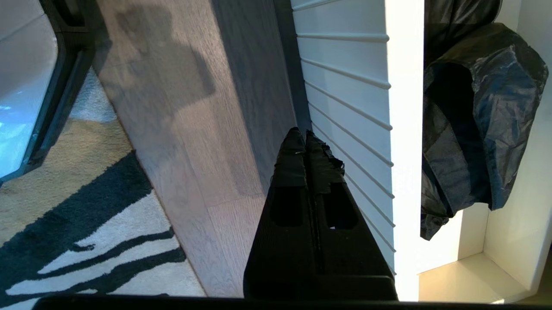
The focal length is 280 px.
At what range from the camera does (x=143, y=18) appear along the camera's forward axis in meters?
0.446

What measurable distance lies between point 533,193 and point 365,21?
0.285m

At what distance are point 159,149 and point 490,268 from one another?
56.0 cm

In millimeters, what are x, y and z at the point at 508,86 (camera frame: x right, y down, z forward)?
(124, -38, 149)

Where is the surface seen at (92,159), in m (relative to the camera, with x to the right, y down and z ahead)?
(-0.341, 0.006, 0.508)

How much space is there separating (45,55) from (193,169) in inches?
13.73

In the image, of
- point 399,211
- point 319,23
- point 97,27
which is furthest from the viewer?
point 97,27

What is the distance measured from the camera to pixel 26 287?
0.580 meters

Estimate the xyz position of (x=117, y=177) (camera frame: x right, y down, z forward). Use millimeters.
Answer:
(-307, 40, 530)

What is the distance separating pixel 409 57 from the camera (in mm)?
120

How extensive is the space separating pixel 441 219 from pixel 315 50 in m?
0.169

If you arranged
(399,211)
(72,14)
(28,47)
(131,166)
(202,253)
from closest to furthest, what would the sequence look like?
(399,211)
(28,47)
(72,14)
(131,166)
(202,253)

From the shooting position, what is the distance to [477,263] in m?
0.374

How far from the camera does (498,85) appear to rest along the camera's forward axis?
0.149 m

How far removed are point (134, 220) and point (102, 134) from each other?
189mm

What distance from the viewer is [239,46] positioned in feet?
1.614

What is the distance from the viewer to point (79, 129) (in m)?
0.483

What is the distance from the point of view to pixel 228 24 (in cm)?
47.5

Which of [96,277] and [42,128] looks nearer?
[42,128]

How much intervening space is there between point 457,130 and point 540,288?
29.0 cm

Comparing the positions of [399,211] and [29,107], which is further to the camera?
[29,107]

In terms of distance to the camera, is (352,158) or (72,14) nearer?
(352,158)

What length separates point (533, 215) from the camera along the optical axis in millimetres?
288
